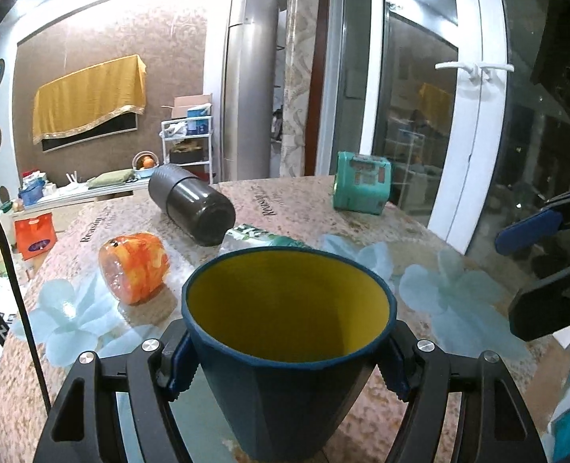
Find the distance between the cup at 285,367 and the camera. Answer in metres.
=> Approximately 0.051 metres.
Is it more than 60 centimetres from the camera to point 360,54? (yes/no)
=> yes
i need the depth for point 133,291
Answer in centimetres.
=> The camera is 18.7 centimetres from point 133,291.
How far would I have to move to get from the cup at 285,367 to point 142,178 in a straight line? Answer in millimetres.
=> Looks like 1851 millimetres.
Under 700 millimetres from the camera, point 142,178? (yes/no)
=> no
